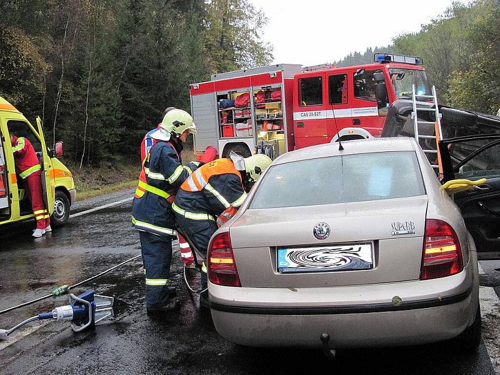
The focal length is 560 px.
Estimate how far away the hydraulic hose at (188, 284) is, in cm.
545.7
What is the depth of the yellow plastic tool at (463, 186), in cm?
407.0
